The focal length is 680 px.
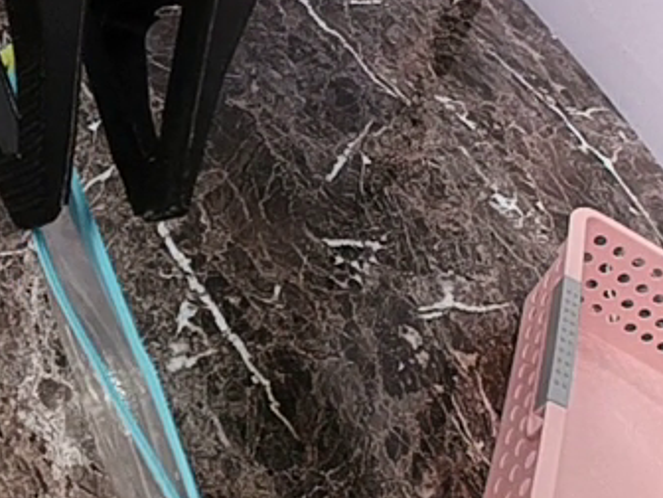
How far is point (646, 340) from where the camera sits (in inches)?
16.72

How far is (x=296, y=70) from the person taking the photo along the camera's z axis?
522mm

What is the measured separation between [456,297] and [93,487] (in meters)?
0.24

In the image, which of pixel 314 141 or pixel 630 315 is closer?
pixel 630 315

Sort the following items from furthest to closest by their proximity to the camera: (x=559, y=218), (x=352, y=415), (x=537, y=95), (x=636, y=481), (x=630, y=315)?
(x=537, y=95) > (x=559, y=218) > (x=630, y=315) > (x=636, y=481) > (x=352, y=415)

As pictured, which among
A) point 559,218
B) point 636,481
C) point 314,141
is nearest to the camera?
point 636,481

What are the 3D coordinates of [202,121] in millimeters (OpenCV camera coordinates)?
(-28, -28, 146)

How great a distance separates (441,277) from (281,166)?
0.13 metres

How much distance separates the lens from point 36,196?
12.0cm

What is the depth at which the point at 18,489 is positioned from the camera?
0.26 m

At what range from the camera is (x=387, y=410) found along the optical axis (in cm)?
35.3

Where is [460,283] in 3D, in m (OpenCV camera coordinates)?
(0.083, 0.022, 0.429)

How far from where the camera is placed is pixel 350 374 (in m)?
0.36

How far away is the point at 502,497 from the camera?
304 mm

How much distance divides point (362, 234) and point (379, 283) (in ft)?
0.13

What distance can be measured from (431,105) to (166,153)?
0.43 meters

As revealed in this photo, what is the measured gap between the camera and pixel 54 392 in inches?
11.64

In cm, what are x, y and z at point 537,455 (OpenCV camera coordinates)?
(8.8, 8.4, 26.5)

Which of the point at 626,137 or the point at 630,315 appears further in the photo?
the point at 626,137

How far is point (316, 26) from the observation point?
22.67 inches

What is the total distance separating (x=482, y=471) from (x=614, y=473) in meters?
0.09

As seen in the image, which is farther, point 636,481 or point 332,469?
point 636,481

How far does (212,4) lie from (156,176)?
41mm
